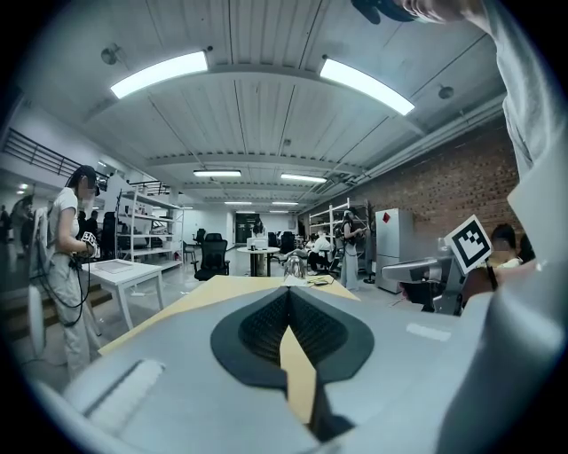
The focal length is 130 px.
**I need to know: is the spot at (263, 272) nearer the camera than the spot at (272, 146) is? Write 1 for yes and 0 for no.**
0

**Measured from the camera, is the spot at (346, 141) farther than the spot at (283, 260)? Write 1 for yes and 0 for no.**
0

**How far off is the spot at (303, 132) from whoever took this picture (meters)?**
2.10

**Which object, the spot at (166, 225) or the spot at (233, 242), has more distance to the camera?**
spot at (233, 242)

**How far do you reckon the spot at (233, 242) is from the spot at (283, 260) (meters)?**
2.32

